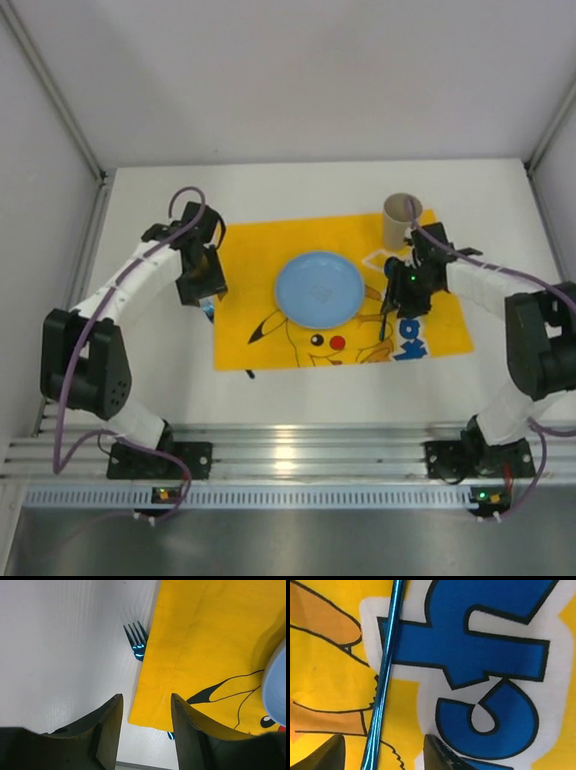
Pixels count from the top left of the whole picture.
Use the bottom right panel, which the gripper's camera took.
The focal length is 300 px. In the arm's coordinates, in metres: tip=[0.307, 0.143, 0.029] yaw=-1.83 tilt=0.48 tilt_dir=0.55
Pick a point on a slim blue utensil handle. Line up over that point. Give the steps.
Slim blue utensil handle: pixel (389, 644)
Where the gripper would land: (391, 727)
Error right in the picture ≈ 0.000 m
Error up in the picture ≈ 0.048 m
Picture right, in the arm's axes = (cos(yaw), sin(yaw)) = (cos(-1.83), sin(-1.83)) = (-0.256, -0.967)
Picture up, in the arm's axes = (-sin(yaw), cos(yaw)) = (0.967, -0.256)
Move = error right * picture right + error up * picture up = 0.000 * (-0.256, -0.967) + 0.048 * (0.967, -0.256) = (0.046, -0.012) m
New position = tip + move = (0.307, 0.143) + (0.046, -0.012) = (0.353, 0.131) m
Length of the move = sqrt(0.046^2 + (-0.012)^2) = 0.048 m
Lined up before moving (within 0.02 m)? 0.048 >= 0.02, so no
